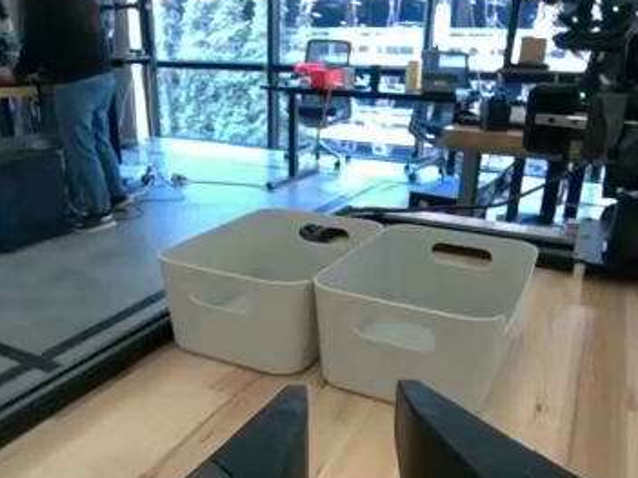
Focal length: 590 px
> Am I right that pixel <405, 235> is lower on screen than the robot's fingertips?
No.
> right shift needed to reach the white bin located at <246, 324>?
No.
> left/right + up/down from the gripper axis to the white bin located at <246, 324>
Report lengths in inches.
Left 1.9in, down 4.4in.
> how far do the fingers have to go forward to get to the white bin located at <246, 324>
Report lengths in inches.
Approx. 12.7in.
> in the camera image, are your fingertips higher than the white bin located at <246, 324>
No.
